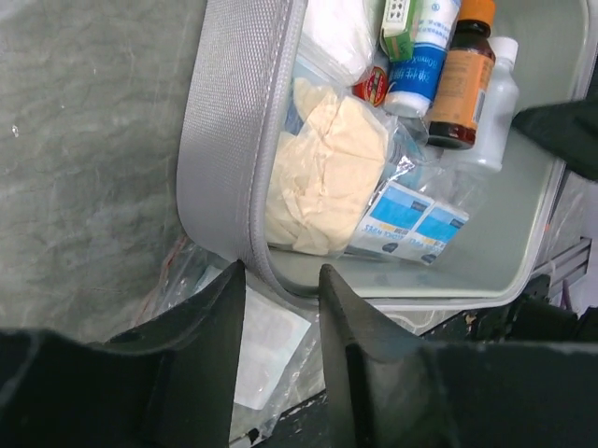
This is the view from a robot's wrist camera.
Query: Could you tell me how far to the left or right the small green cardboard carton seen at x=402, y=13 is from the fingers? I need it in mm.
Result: Right 61 millimetres.
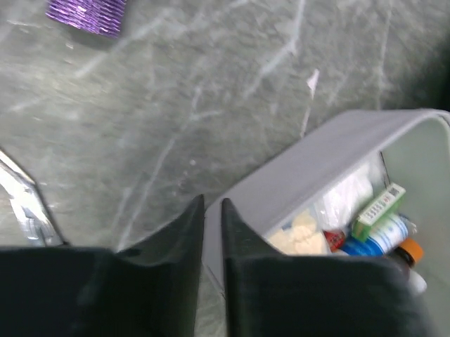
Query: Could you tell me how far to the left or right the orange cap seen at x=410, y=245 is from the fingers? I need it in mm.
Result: Right 208 millimetres.
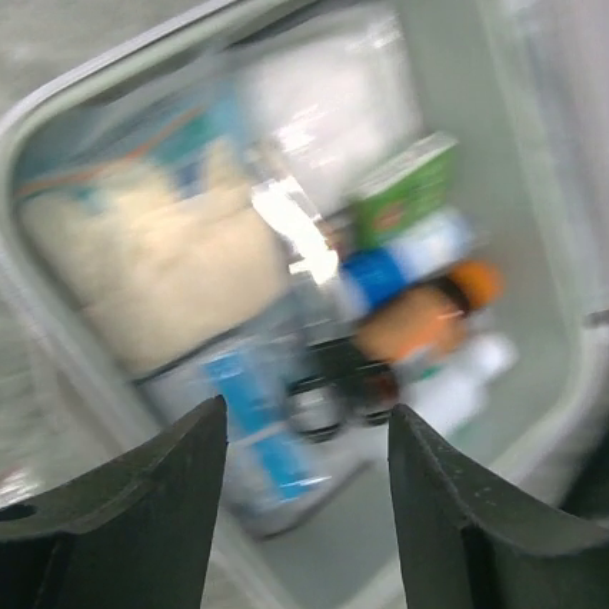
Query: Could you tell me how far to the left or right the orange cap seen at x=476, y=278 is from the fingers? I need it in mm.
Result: Right 87 millimetres.
